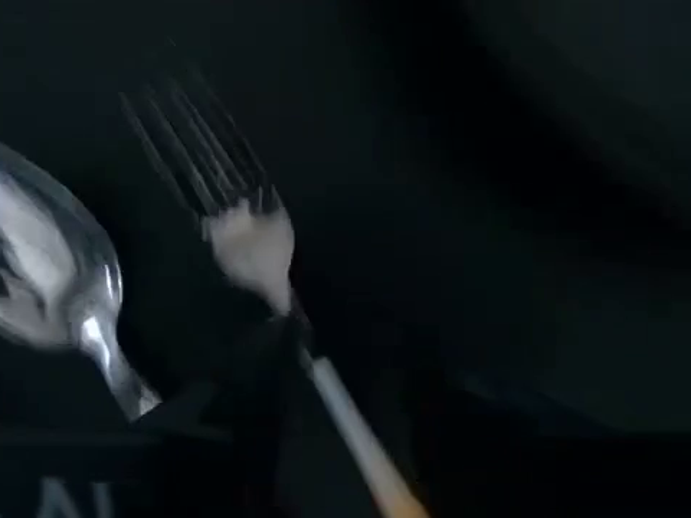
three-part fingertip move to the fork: left: 0.035 metres, up: 0.040 metres, forward: 0.019 metres
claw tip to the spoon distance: 0.086 metres
